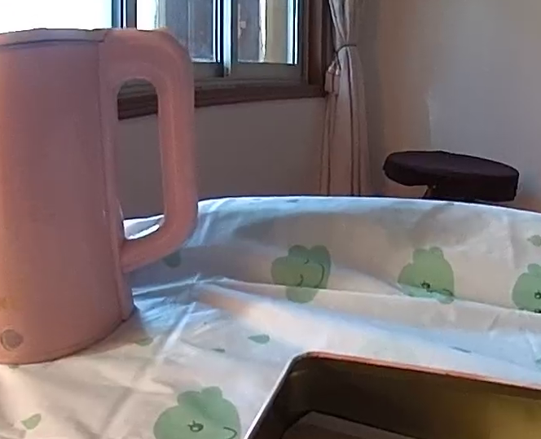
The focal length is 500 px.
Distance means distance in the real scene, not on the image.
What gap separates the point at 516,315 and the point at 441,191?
70.49 inches

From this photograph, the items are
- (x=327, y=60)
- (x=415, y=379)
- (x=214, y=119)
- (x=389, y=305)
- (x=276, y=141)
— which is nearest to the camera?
(x=415, y=379)

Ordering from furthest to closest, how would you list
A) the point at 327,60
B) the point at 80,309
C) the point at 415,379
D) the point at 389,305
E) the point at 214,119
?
the point at 327,60, the point at 214,119, the point at 389,305, the point at 80,309, the point at 415,379

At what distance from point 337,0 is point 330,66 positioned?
333 mm

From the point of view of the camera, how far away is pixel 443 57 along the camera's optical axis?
7.775 ft

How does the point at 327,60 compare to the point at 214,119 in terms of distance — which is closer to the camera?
the point at 214,119

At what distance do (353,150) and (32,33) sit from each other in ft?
7.139

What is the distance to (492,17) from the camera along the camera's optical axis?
219.5cm

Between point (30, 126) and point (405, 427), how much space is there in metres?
0.272

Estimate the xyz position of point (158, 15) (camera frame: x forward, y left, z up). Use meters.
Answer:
(1.540, 0.371, 0.694)

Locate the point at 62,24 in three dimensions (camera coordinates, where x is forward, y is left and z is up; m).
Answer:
(1.204, 0.557, 0.561)

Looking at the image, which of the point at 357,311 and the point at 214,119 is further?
the point at 214,119

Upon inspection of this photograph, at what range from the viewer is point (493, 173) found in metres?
1.956

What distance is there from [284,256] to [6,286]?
20.5 cm

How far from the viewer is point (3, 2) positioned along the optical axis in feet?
3.350

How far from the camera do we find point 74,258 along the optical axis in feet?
1.020

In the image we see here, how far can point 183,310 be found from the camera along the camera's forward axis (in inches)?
14.18

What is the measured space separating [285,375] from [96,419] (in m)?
0.114

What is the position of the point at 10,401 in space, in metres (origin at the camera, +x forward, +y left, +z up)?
(0.257, 0.160, -0.098)

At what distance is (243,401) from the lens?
25.4cm

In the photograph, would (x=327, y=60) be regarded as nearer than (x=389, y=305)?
No

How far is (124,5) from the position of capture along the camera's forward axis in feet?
4.363

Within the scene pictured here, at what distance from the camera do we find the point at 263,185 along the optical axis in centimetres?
202.2
